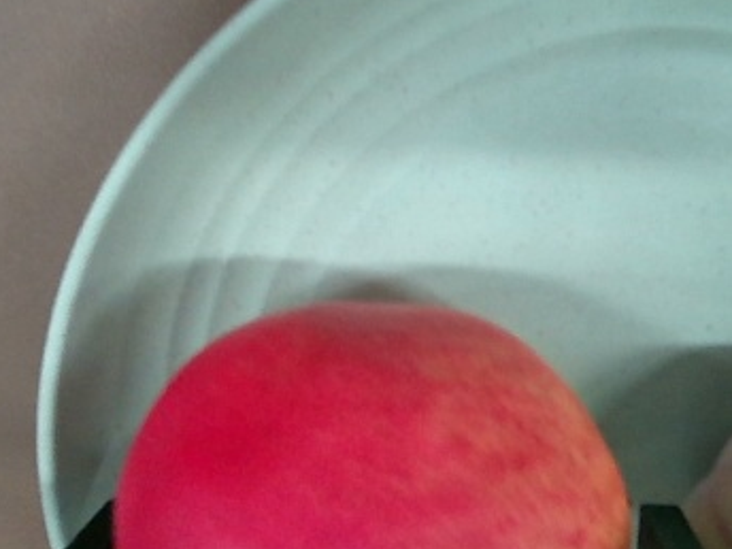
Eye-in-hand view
The side of the gripper that the mint green plate seen at (624,111) is on is the right.
You point straight at the red fruit seen at (375,518) after moving 0.000 m left and 0.027 m up.
The tool-frame vertical offset from the gripper line to the mint green plate seen at (624,111) comes out to 0.081 m up.
